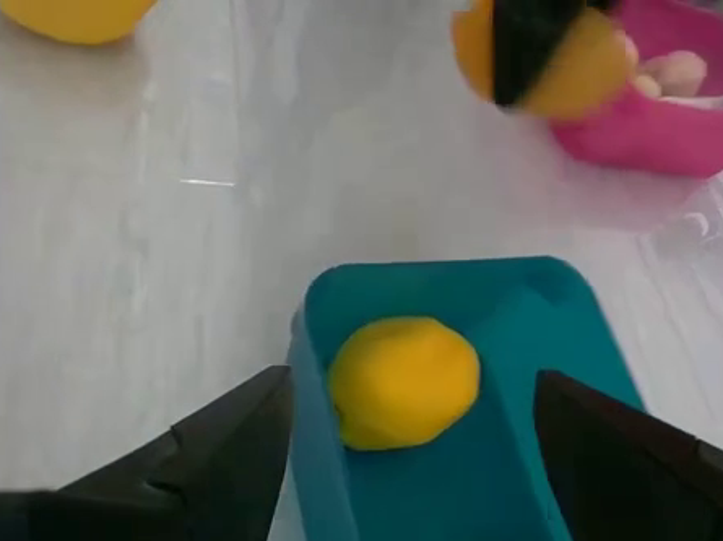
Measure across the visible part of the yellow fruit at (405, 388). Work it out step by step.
True size ≈ 4.7 cm
Endpoints: (396, 316), (412, 445)
Size in the image = √((412 − 396)² + (445 − 316)²) = 130 px
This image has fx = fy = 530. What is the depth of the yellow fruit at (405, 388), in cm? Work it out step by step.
Depth = focal length × true size / size in the image = 530 × 4.7 / 130 = 19.2 cm
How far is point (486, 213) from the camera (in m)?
0.32
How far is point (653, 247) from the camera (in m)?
0.37
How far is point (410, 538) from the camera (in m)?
0.21
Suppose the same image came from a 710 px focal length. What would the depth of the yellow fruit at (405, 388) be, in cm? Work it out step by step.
Depth = focal length × true size / size in the image = 710 × 4.7 / 130 = 25.7 cm
